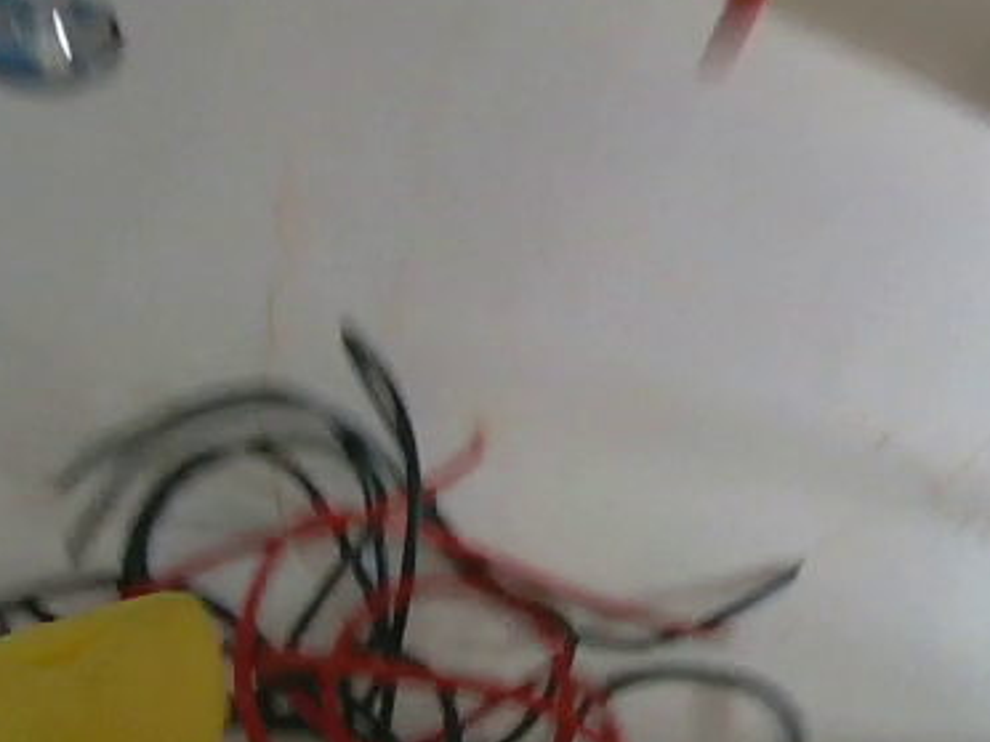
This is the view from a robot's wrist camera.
Query: Relative to the hand, does the blue stethoscope fall on the left or right?
Result: left
Query: In this picture, how far from the camera is the blue stethoscope? Round it.
Result: roughly 0.36 m
